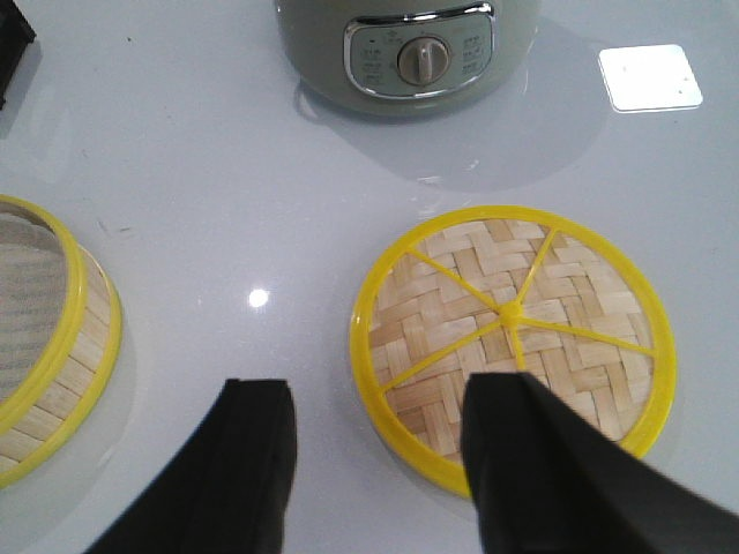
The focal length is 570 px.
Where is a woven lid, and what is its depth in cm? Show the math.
Pixel: (489, 289)
Opposite edges: (356, 376), (660, 307)
Size in pixels = sqrt((660 - 356)^2 + (376 - 307)^2) = 312 px
Real size ≈ 21.6 cm
Distance = focal length * real size / size in pixels = 570 * 21.6 / 312 = 39.5 cm
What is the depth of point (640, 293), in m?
0.403
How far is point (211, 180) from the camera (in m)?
0.515
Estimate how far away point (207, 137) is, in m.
0.544
